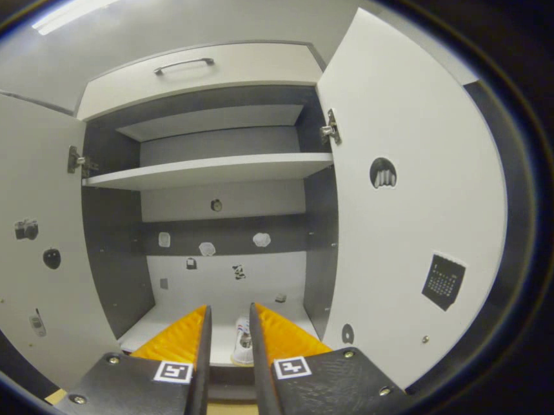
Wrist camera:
3D dist the bottom shelf at (146, 332) to point (274, 301):
0.399 m
point (384, 125) depth value:
0.181 m
point (119, 315) depth from viewpoint:
0.335 m
point (204, 253) depth:
0.570 m
lens-to-bottom shelf at (146, 332) distance:
0.374 m
dist point (119, 315) to point (384, 125):
0.654 m
